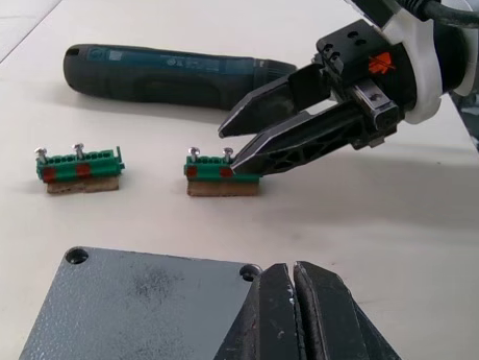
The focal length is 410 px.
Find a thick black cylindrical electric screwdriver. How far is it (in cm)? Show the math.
Position in the image: (119, 72)
Edge pixels: (176, 104), (180, 52)
Apparent span = √((180 - 176)² + (104 - 52)²) = 52 px
Actual span ≈ 3.7 cm
Distance = focal length · actual span / apparent span = 410 · 3.7 / 52 = 29.2 cm
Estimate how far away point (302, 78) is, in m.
0.25
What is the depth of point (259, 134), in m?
0.24
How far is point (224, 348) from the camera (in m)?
0.07
